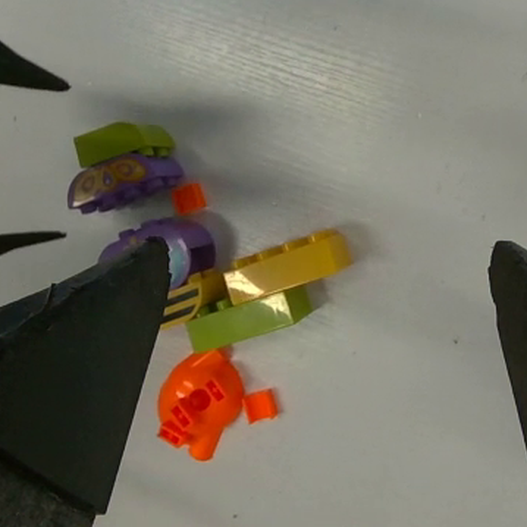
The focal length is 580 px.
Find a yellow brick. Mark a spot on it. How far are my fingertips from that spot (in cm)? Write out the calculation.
Where the fingertips would meet: pixel (327, 252), depth ≈ 14.9 cm
Yellow brick: pixel (304, 260), depth ≈ 30.7 cm
Ahead = object depth - fingertip depth = 30.7 - 14.9 = 15.8 cm
Right of the fingertips ≈ -1.8 cm
Down from the fingertips ≈ 2.4 cm
Distance = √(ahead² + right² + down²) = √(15.8² + (-1.8)² + 2.4²) = 16.1 cm
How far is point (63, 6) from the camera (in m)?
0.378
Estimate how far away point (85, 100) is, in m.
0.374
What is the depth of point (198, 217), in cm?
35.5
